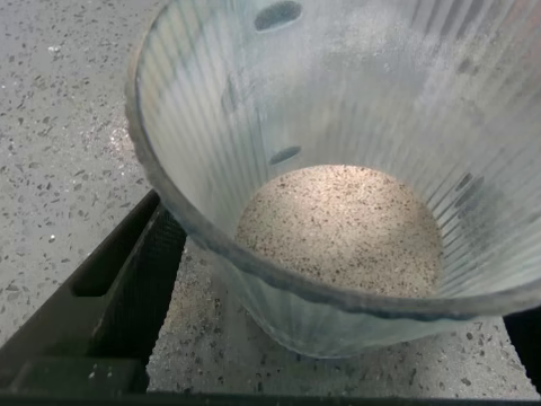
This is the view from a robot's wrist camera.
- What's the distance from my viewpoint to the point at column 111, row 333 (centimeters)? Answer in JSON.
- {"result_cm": 7.3}
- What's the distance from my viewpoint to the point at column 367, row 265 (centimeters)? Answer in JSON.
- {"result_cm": 15.1}
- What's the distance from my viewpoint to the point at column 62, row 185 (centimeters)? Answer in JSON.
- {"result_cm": 17.8}
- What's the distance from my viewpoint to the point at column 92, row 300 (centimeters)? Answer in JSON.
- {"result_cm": 7.5}
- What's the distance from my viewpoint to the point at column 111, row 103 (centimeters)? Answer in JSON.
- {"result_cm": 20.3}
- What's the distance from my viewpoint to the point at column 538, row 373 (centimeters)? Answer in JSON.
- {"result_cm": 7.7}
